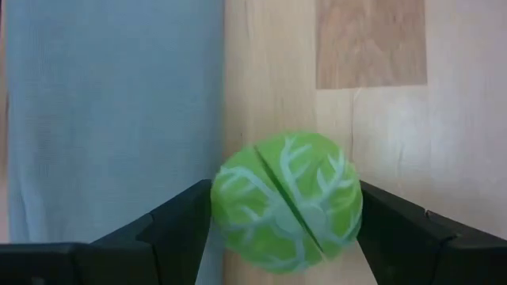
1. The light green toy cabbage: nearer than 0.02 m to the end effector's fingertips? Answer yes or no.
no
